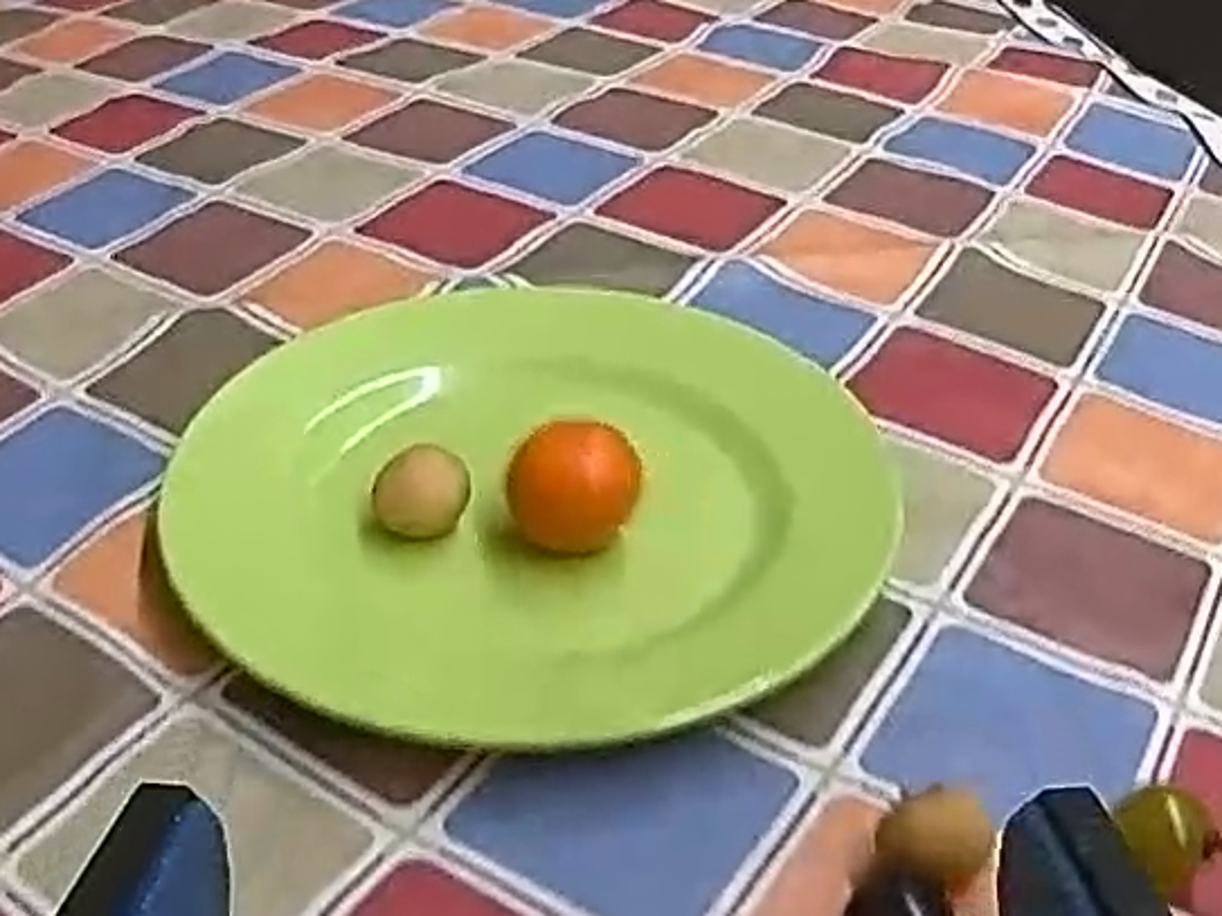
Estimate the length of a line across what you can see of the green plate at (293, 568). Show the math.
Physical size ≈ 22.1 cm
Opposite edges: (151, 518), (905, 518)
Apparent size = 905 − 151 = 754 px
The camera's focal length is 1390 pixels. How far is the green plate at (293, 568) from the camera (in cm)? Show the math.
Distance from the camera = focal length × physical size ÷ apparent size = 1390 × 22.1 ÷ 754 = 40.7 cm
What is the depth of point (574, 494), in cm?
38.9
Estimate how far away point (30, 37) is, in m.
0.828
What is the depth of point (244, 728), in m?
0.352
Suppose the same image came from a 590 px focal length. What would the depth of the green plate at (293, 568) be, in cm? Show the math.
Distance from the camera = focal length × physical size ÷ apparent size = 590 × 22.1 ÷ 754 = 17.3 cm
